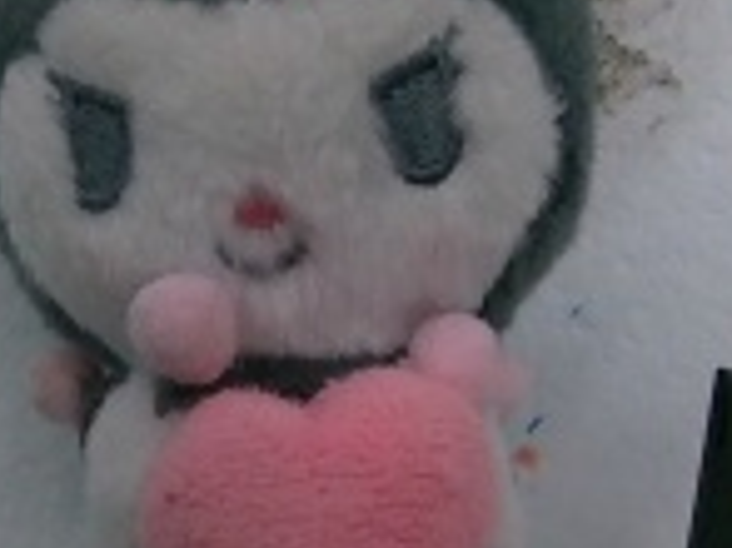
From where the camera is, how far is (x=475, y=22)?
0.079 metres

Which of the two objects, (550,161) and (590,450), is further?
(590,450)

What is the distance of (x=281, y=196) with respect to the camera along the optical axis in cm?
7.7

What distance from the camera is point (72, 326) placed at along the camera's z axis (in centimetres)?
8.9

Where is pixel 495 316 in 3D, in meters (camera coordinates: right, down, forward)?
(0.010, 0.004, 0.090)

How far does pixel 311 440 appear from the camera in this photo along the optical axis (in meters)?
0.073

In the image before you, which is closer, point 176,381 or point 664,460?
point 176,381

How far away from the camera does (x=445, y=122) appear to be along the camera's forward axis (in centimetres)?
7.9

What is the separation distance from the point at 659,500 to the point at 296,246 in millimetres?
80

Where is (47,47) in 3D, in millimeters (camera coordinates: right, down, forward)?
(-23, -17, 78)

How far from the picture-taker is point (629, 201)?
146 mm

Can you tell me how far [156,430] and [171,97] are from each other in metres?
0.024

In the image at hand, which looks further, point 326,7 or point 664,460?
point 664,460

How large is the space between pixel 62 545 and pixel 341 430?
0.079 meters

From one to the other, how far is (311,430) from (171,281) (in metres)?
0.015

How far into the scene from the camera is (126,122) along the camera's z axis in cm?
7.7

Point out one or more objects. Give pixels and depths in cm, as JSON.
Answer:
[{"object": "plush toy", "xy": [276, 311], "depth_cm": 7.9}]

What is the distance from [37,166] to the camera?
0.259 feet
